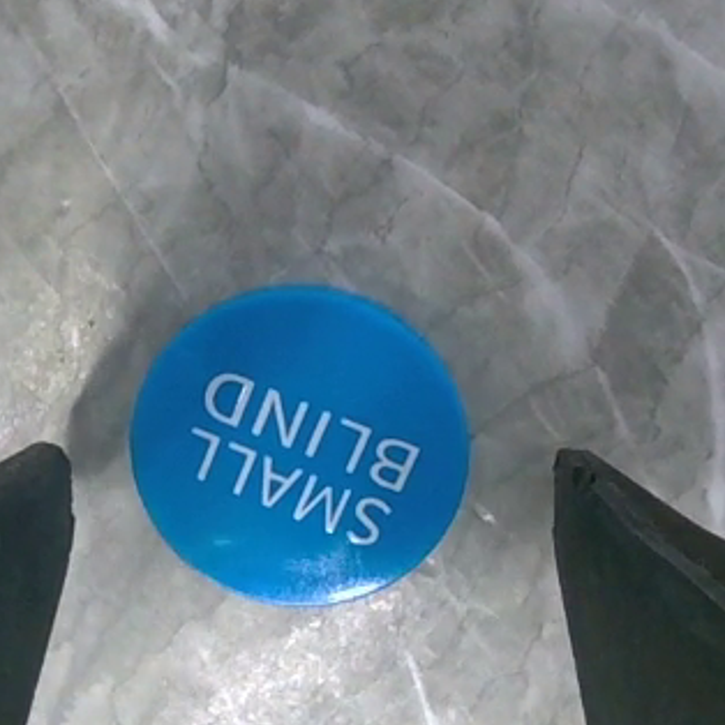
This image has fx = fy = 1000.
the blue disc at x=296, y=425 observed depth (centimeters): 15
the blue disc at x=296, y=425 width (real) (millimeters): 50
